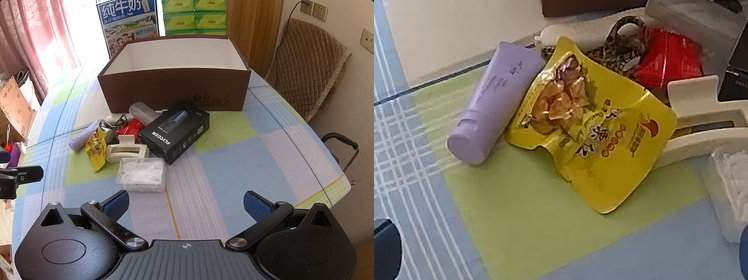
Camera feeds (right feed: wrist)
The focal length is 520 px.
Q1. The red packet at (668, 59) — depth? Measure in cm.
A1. Approximately 36.1 cm.

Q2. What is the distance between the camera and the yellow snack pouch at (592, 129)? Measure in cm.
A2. It's about 32.0 cm away.

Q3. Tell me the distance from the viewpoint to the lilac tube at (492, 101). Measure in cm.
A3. 35.1 cm or so.

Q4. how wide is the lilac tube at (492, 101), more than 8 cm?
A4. No.

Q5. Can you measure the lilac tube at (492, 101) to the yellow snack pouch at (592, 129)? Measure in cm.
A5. Around 7.6 cm.

